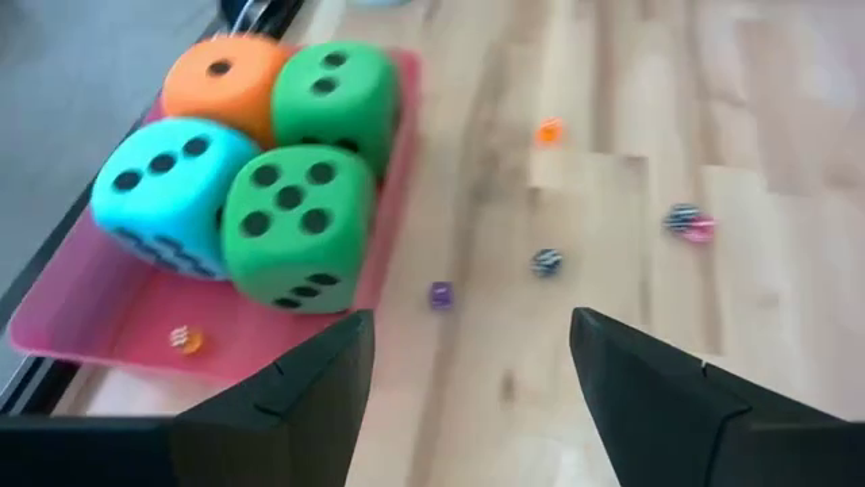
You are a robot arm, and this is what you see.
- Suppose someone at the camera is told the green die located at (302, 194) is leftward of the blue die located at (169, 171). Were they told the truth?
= no
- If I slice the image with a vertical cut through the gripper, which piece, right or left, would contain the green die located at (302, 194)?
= left
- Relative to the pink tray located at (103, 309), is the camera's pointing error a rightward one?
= yes
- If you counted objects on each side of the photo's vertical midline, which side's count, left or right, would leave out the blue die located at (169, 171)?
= right
